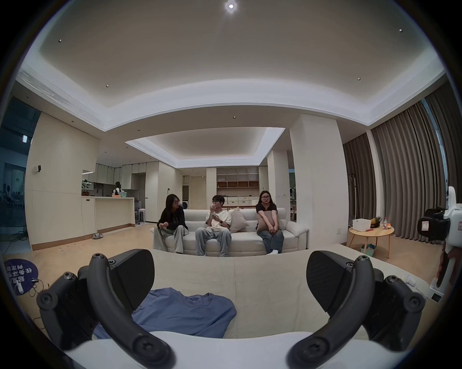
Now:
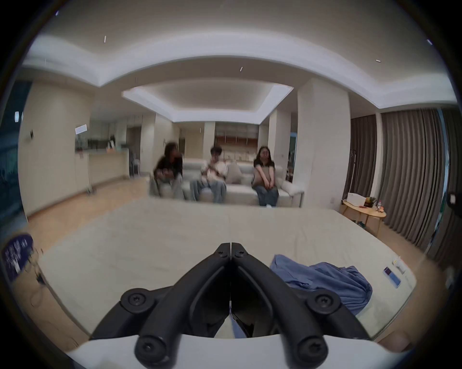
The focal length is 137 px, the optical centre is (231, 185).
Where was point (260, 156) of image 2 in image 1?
[261, 200]
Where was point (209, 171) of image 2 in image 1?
[213, 221]
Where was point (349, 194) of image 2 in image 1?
[354, 221]
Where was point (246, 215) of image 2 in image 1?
[250, 266]
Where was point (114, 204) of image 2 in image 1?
[120, 250]
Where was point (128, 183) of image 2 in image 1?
[134, 230]
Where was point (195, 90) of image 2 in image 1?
[195, 139]
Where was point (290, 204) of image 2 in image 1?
[297, 245]
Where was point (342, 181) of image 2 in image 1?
[345, 210]
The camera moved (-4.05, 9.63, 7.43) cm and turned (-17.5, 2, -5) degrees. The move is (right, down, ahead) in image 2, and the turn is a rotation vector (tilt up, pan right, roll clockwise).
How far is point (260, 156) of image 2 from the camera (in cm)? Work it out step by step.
Same point in image 1: (261, 200)
Lens distortion: small
With the camera's turn undone = (261, 200) rotated by (17.5, -2, 5) degrees = (257, 160)
Disparity in y = 160 - 156 = 4 px, too small to triangulate
Depth ≈ 235.3 cm
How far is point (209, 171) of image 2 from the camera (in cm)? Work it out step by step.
Same point in image 1: (213, 221)
Lens distortion: small
With the camera's turn undone = (213, 221) rotated by (17.5, -2, 5) degrees = (208, 177)
Disparity in y = 177 - 171 = 6 px, too small to triangulate
Depth ≈ 230.6 cm
